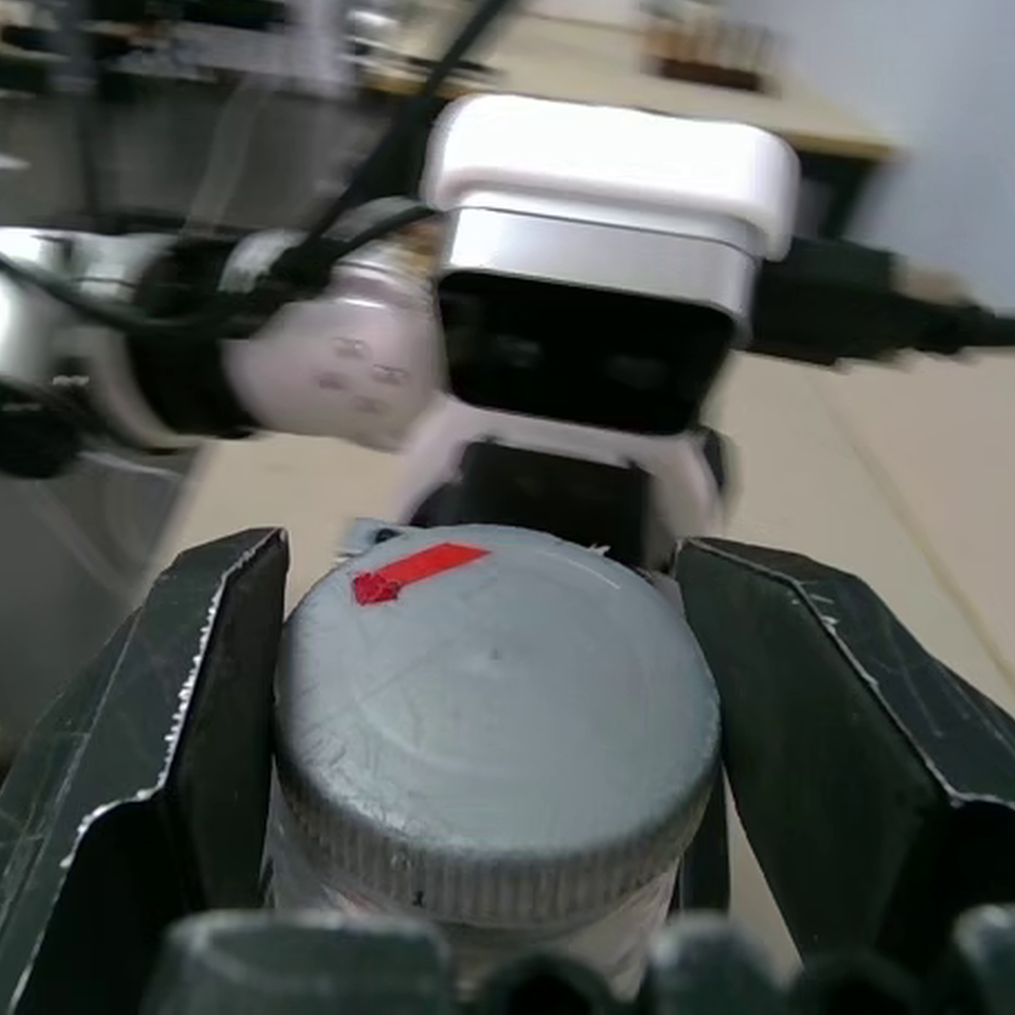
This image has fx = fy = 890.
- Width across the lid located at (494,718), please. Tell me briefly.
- I'd put it at 4.2 cm.
